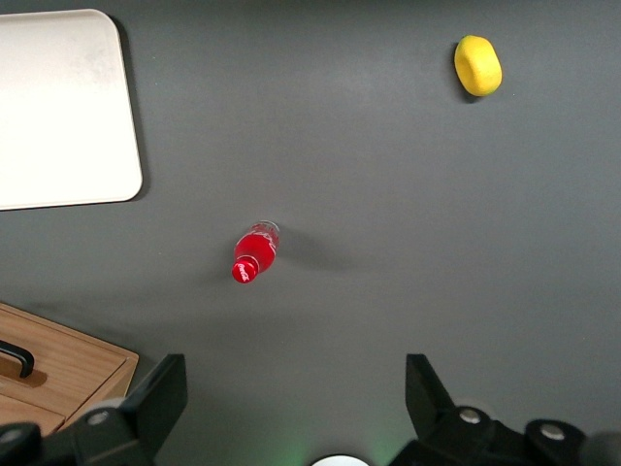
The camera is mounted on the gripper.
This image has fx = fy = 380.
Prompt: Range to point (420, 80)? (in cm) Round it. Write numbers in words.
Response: Fifty-five centimetres

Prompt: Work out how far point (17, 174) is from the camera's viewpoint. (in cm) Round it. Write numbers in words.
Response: Fifty-six centimetres

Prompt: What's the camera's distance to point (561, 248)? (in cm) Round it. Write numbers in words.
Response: Sixty-one centimetres

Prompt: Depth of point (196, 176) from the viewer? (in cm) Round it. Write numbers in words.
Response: Fifty-seven centimetres

